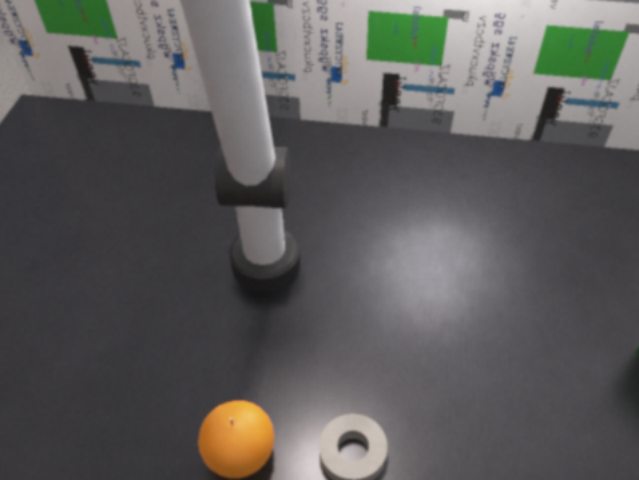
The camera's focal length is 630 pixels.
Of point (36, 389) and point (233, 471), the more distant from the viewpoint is point (36, 389).
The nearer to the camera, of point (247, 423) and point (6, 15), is point (247, 423).
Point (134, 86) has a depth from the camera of 105 cm.
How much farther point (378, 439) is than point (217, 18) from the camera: 16 cm.
